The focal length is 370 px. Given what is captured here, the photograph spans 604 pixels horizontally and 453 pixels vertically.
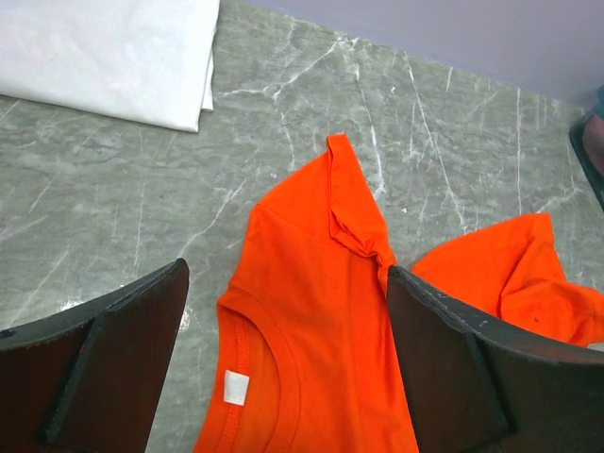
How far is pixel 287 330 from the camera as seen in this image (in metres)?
0.37

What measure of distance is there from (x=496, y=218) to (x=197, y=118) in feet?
1.42

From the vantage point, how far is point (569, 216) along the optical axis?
589mm

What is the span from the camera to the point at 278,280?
385 millimetres

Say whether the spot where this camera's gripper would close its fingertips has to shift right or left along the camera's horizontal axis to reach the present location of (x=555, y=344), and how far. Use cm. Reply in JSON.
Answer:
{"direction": "right", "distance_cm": 5.8}

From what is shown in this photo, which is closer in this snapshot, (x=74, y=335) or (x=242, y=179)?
(x=74, y=335)

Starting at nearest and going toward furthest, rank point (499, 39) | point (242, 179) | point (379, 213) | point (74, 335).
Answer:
1. point (74, 335)
2. point (242, 179)
3. point (379, 213)
4. point (499, 39)

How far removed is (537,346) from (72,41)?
0.48 m

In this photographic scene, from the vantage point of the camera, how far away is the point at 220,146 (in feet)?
1.41

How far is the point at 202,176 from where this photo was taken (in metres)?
0.41

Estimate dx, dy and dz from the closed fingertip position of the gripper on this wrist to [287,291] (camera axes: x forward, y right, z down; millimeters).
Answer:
(234, -8, 47)

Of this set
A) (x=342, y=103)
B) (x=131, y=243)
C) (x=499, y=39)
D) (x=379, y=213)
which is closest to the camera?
(x=131, y=243)

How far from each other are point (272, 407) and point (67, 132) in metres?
0.34

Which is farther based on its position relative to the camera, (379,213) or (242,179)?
(379,213)

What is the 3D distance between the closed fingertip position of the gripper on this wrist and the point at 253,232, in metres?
0.25

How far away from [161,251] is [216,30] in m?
0.31

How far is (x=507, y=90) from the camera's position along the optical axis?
25.79 inches

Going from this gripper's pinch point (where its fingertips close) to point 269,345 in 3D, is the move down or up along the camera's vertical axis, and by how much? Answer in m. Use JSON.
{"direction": "down", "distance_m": 0.096}

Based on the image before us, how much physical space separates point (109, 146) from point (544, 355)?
417mm

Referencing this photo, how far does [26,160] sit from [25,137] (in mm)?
27

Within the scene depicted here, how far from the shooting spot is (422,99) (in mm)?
571

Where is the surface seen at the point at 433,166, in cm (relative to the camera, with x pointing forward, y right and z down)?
(52.8, 19.1, -8.9)

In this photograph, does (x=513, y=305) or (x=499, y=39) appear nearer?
(x=513, y=305)

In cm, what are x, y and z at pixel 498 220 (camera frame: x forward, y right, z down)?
(53.4, 28.8, -1.2)

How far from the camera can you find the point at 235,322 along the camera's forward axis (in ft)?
1.18

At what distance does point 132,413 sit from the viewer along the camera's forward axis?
0.10 metres

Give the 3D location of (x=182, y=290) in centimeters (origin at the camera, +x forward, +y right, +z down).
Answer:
(14.5, -4.6, 2.4)
